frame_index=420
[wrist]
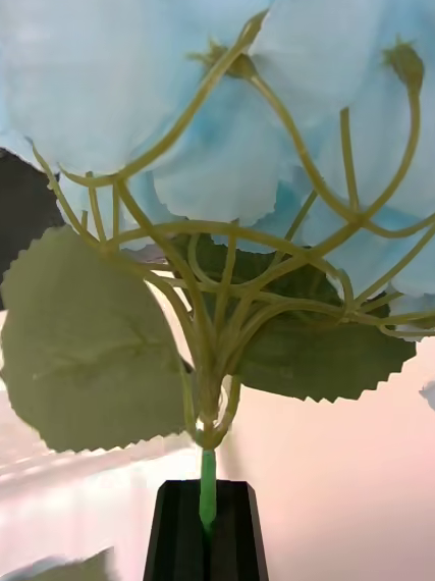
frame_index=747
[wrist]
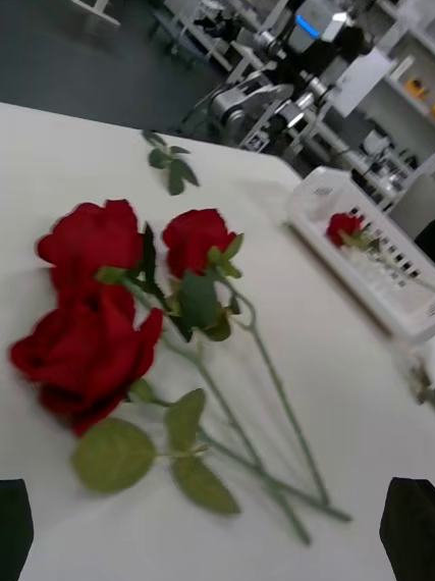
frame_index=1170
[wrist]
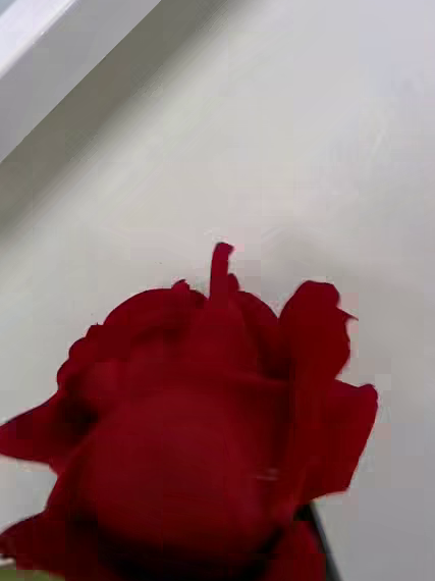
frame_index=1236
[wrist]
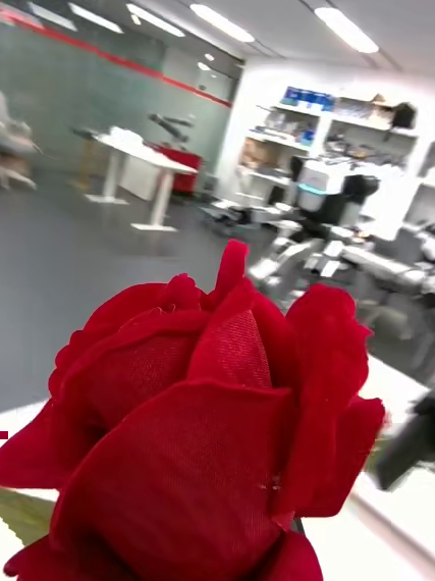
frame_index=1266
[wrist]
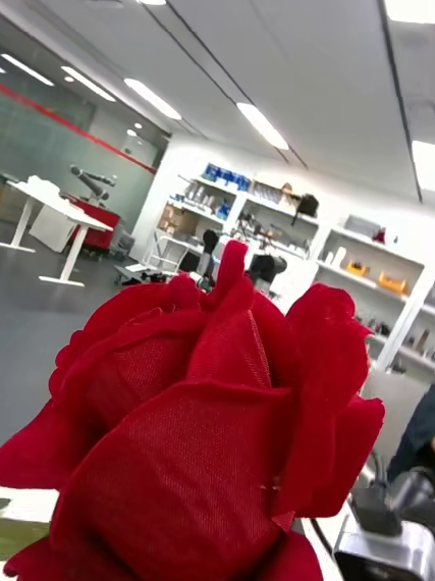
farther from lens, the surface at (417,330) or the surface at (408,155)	the surface at (417,330)
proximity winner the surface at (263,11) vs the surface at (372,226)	the surface at (263,11)
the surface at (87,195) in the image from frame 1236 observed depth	214 inches
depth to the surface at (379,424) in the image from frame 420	12 inches
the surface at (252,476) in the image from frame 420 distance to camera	12 inches
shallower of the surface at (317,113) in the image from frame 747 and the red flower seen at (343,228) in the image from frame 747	the red flower seen at (343,228) in the image from frame 747
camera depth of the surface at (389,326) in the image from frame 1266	211 inches
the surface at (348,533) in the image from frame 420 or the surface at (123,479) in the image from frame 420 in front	the surface at (348,533) in the image from frame 420
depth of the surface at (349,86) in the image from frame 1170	6 inches
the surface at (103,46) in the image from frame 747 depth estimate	134 inches
